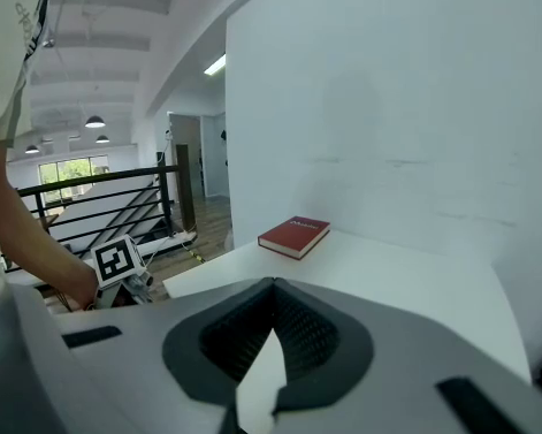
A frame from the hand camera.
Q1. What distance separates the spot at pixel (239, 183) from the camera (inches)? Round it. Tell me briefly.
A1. Around 42 inches.

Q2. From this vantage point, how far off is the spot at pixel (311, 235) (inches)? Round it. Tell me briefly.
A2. Maybe 23 inches.

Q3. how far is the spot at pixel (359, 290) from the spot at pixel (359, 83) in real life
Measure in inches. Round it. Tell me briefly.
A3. Roughly 25 inches.

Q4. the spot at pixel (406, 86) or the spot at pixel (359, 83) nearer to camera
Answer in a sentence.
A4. The spot at pixel (406, 86) is nearer the lens.

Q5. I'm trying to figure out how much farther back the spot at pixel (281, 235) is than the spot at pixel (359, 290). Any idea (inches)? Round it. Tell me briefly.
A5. 9 inches more distance.

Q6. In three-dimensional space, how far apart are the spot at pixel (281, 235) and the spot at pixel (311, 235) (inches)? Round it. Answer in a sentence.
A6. I get 4 inches.

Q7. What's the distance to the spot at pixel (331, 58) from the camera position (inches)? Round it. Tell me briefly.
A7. 19 inches, roughly.

